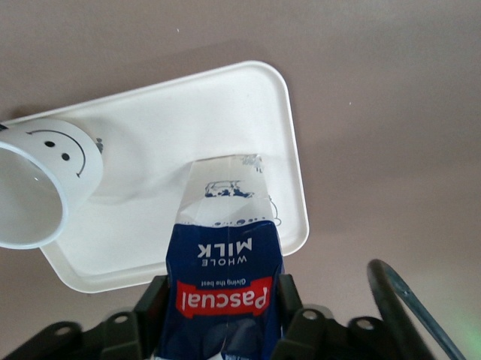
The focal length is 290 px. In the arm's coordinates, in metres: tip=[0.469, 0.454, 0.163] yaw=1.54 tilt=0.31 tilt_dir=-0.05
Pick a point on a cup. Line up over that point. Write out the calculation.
Cup: at (50, 160)
Going straight down, the gripper lands at: (231, 173)
Gap right in the image ~ -0.135 m
Gap up in the image ~ 0.047 m
Image right, in the arm's axes = (cos(yaw), sin(yaw)) = (cos(1.54), sin(1.54)) = (0.031, 1.000)
Image up, in the arm's axes = (-sin(yaw), cos(yaw)) = (-1.000, 0.031)
Move = gap right * image right + gap up * image up = -0.135 * (0.031, 1.000) + 0.047 * (-1.000, 0.031) = (-0.051, -0.134) m
Target = tip + move = (0.469, 0.454) + (-0.051, -0.134) = (0.418, 0.320) m
Length of the move = sqrt((-0.051)**2 + (-0.134)**2) = 0.143 m
Lined up already (within 0.02 m)? 0.143 >= 0.02, so no
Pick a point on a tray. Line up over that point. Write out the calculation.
Tray: at (228, 110)
Going straight down, the gripper lands at: (231, 173)
Gap right in the image ~ -0.002 m
Gap up in the image ~ 0.069 m
Image right, in the arm's axes = (cos(yaw), sin(yaw)) = (cos(1.54), sin(1.54)) = (0.031, 1.000)
Image up, in the arm's axes = (-sin(yaw), cos(yaw)) = (-1.000, 0.031)
Move = gap right * image right + gap up * image up = -0.002 * (0.031, 1.000) + 0.069 * (-1.000, 0.031) = (-0.069, 0.000) m
Target = tip + move = (0.469, 0.454) + (-0.069, 0.000) = (0.400, 0.454) m
Length of the move = sqrt((-0.069)**2 + 0.000**2) = 0.069 m
Lined up already (within 0.02 m)? 0.069 >= 0.02, so no
